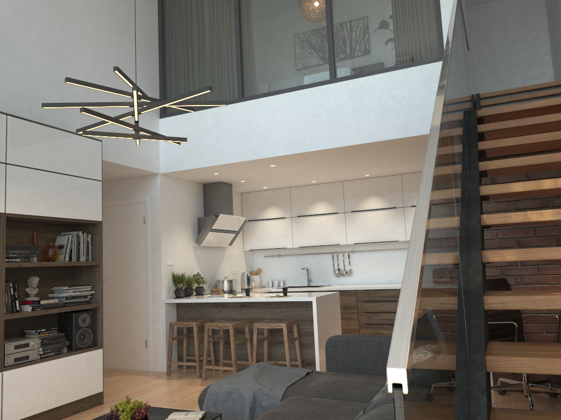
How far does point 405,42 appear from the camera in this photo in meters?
4.94

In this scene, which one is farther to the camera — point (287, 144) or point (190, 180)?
point (190, 180)

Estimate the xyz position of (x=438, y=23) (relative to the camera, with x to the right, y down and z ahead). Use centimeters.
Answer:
(156, -185, 480)

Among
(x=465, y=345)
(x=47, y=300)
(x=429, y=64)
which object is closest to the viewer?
(x=465, y=345)

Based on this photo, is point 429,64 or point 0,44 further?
point 429,64

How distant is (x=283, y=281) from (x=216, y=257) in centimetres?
128

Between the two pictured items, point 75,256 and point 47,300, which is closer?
point 47,300

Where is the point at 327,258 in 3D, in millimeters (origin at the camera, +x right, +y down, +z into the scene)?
(729, 763, 7560)

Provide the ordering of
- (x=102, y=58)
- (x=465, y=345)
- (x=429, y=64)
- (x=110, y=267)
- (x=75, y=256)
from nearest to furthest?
(x=465, y=345)
(x=75, y=256)
(x=429, y=64)
(x=102, y=58)
(x=110, y=267)

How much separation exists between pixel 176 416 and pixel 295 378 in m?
0.88

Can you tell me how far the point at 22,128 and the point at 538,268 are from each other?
451 centimetres

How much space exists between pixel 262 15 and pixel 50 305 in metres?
3.87

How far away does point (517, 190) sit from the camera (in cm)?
251

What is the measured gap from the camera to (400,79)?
489 cm

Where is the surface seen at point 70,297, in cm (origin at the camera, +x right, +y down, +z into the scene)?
(-188, 78, 434)

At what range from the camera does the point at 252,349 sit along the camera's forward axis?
556 cm

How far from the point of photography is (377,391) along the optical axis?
2960 mm

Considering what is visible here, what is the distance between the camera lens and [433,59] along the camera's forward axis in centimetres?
479

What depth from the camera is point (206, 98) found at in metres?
5.90

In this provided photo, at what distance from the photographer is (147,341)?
5894 mm

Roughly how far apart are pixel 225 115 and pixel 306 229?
244cm

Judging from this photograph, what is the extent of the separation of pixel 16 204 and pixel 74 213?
57cm

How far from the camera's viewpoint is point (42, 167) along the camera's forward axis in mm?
4078
